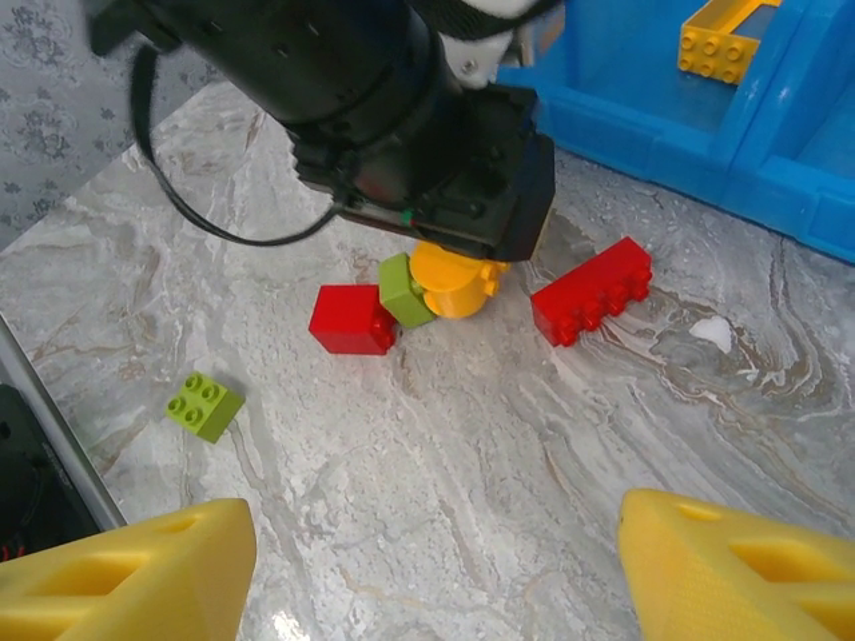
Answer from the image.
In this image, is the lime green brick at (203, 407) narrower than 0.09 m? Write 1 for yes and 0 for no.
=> 1
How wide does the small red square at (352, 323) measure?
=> approx. 0.048 m
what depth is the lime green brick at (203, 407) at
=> approx. 0.308 m
